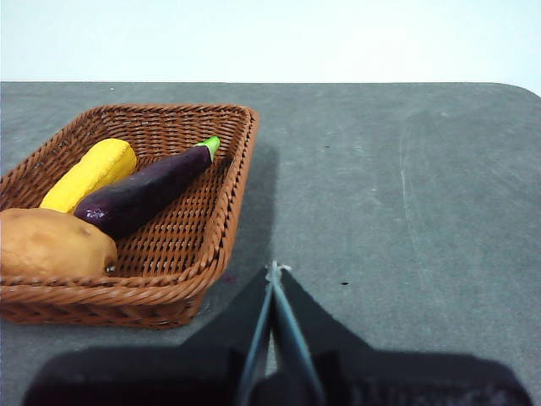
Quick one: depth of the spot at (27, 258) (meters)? About 0.228 meters from the camera.
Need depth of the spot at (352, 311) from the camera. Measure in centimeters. I'd say 26.9 centimeters.
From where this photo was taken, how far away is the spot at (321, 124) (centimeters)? It's roughly 55.2 centimeters from the lens.
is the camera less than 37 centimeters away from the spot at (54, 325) yes
